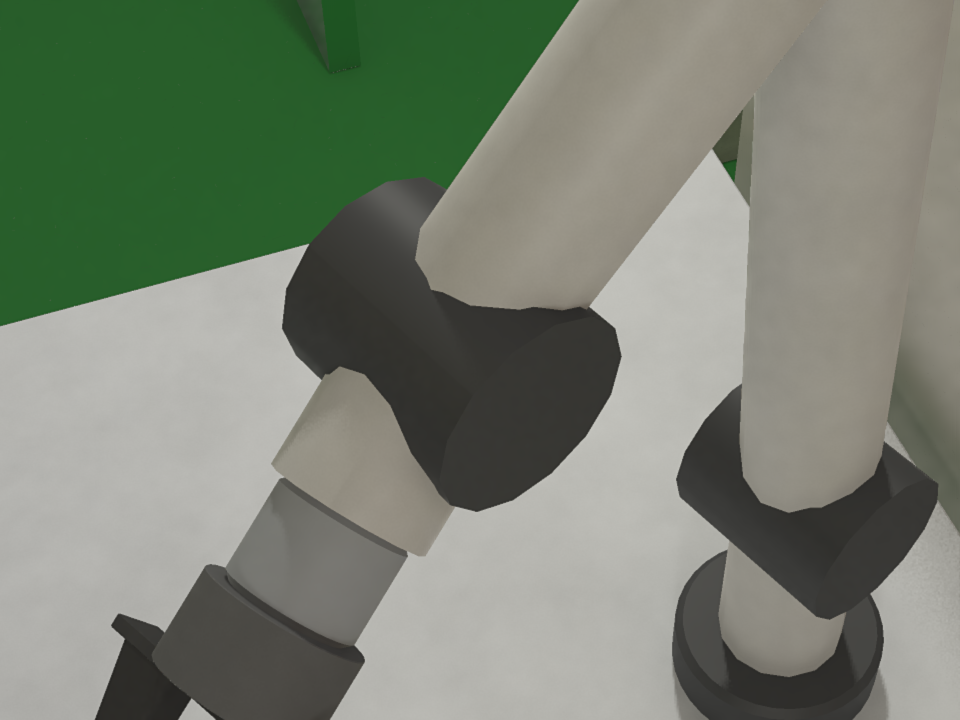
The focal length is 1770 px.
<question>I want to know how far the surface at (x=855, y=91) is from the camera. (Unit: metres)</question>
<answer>0.586 meters</answer>
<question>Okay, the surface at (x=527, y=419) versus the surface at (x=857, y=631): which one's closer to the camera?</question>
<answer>the surface at (x=527, y=419)</answer>
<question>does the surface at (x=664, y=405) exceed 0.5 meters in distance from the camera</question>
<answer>yes</answer>
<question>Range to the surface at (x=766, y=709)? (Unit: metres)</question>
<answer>0.898 meters</answer>
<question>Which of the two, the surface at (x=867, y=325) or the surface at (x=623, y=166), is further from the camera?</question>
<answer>the surface at (x=867, y=325)</answer>
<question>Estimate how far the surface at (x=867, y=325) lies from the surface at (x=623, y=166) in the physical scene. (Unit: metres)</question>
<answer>0.175 meters</answer>
